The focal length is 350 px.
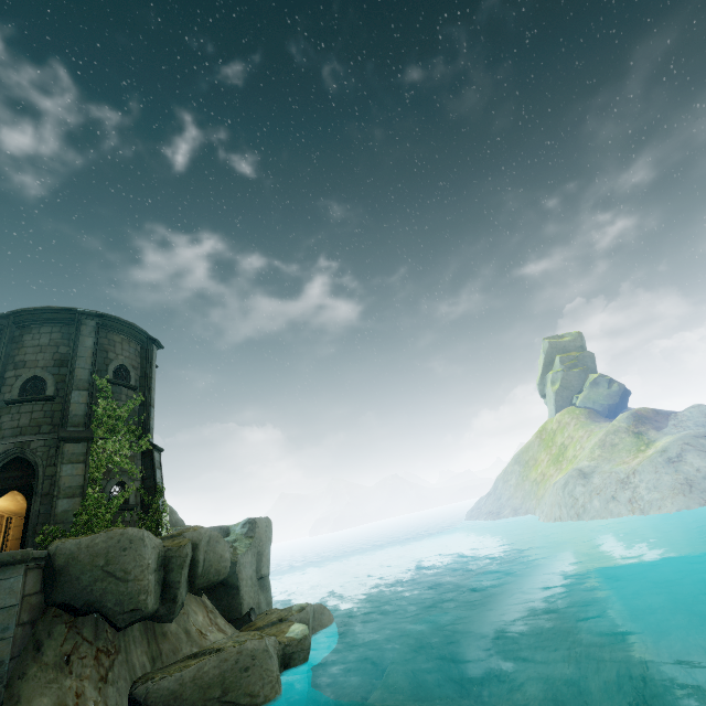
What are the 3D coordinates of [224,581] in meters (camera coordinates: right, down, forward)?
(-5.83, 10.39, 16.02)

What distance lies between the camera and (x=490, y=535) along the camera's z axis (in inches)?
1804

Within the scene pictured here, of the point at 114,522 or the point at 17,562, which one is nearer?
the point at 17,562

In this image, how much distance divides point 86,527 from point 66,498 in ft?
4.26

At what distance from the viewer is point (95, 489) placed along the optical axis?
12562 mm

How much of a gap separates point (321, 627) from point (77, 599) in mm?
9944

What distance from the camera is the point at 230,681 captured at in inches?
380

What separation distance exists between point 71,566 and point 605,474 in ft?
119

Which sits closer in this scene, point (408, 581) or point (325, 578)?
point (408, 581)

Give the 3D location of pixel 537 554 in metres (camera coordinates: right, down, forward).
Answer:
(17.44, 19.00, 33.31)

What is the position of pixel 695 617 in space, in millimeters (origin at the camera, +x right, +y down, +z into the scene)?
(16556, 12770, 17062)

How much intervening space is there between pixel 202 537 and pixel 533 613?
24512 mm

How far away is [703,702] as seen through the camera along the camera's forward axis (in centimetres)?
1468

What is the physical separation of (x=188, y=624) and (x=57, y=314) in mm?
13451

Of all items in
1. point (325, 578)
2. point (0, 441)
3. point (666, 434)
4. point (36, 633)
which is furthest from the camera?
point (325, 578)

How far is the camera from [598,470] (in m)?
32.2

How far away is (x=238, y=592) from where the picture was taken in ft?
52.4

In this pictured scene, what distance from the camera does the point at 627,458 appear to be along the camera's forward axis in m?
31.3

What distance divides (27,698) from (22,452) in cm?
752

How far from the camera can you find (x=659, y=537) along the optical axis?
22688 millimetres

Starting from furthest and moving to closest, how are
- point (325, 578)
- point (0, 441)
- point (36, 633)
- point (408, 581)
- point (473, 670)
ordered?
point (325, 578)
point (408, 581)
point (473, 670)
point (0, 441)
point (36, 633)

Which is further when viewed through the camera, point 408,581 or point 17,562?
point 408,581

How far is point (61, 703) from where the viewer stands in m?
8.59
